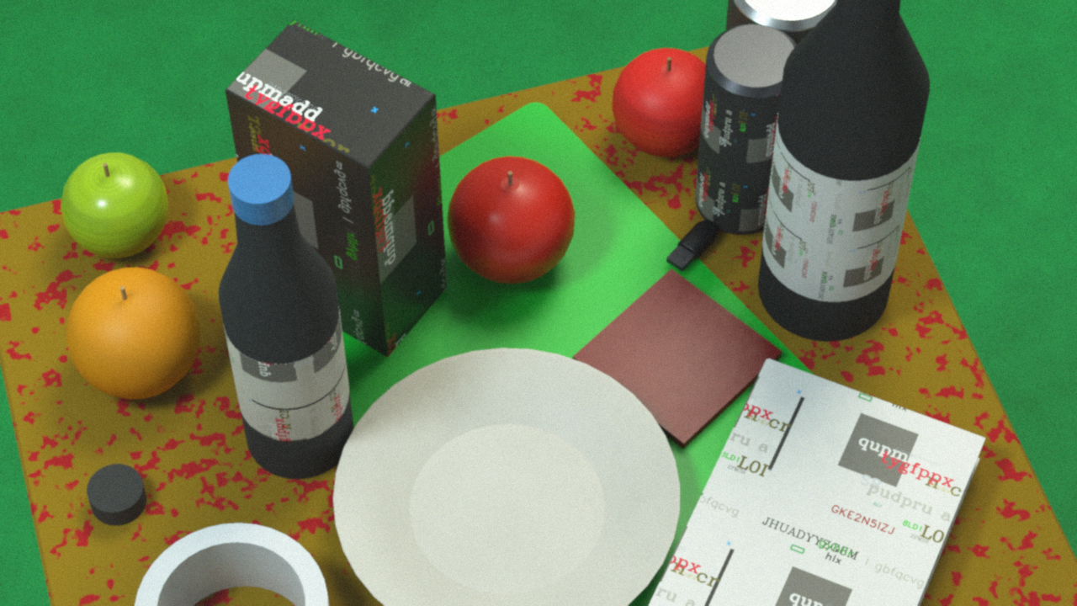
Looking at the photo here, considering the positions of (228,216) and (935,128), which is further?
(935,128)

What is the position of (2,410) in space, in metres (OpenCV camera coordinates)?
(-0.540, 0.108, 2.467)

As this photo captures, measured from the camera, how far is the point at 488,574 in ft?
4.280

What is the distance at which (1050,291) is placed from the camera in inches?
100.17

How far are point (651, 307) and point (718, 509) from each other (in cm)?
14.6

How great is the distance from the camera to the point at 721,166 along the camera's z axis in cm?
138.8

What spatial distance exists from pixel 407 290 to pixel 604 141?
184 mm

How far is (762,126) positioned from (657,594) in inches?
10.55

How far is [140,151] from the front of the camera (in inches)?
104.56

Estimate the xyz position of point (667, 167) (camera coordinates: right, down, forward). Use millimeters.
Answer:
(78, -82, 1468)

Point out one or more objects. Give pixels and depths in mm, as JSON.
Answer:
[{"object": "plate", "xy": [506, 486], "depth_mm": 1335}, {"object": "can", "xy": [740, 125], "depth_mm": 1352}]

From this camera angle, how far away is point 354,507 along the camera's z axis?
1.314 metres

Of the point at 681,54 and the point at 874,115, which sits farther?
the point at 681,54

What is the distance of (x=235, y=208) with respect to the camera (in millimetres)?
1176

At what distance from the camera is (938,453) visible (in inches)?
52.16

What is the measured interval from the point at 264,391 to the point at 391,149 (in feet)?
0.469

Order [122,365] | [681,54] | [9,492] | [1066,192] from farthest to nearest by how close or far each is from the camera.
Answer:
[1066,192], [9,492], [681,54], [122,365]

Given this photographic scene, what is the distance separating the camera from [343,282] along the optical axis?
1.353 meters
